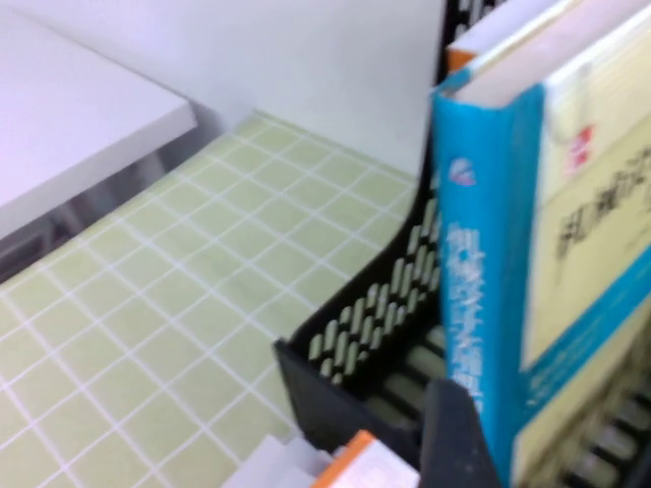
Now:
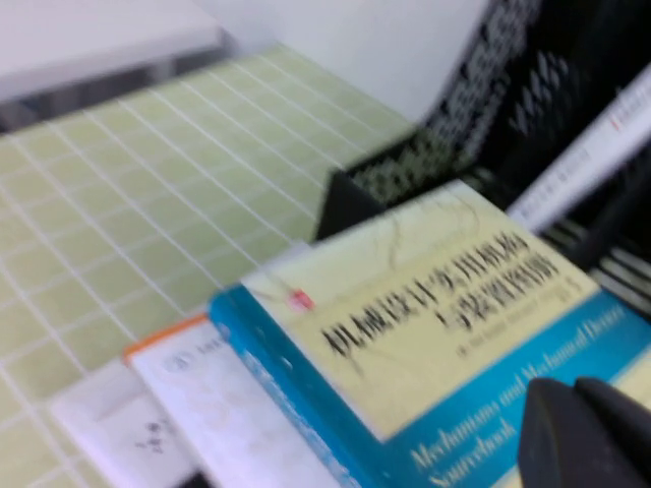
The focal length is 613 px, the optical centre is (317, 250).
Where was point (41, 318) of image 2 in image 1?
out of view
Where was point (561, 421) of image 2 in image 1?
on the gripper
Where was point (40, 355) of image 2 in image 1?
out of view
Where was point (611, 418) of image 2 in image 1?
on the gripper
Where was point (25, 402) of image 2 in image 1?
out of view
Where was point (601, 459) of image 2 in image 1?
on the gripper
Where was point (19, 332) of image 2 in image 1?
out of view
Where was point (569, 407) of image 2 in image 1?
on the gripper
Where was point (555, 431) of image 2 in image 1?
on the gripper
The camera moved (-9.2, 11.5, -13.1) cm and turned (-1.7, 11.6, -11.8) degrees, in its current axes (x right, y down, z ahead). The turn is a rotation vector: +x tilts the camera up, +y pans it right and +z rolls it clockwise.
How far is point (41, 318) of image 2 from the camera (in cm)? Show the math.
In image 1: out of view, so can't triangulate
Estimated depth ≈ 45.5 cm
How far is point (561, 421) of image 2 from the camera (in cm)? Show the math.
In image 1: it moves with the camera, so can't triangulate
Estimated depth ≈ 9.4 cm
